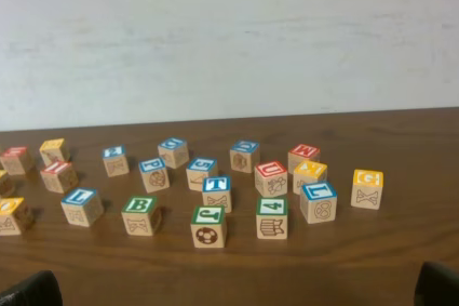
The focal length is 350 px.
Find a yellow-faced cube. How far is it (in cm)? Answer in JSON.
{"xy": [10, 215], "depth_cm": 37.5}
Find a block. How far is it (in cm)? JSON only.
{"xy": [208, 227], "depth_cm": 33.5}
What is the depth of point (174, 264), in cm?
33.3
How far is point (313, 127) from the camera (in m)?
0.570
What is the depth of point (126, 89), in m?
0.608
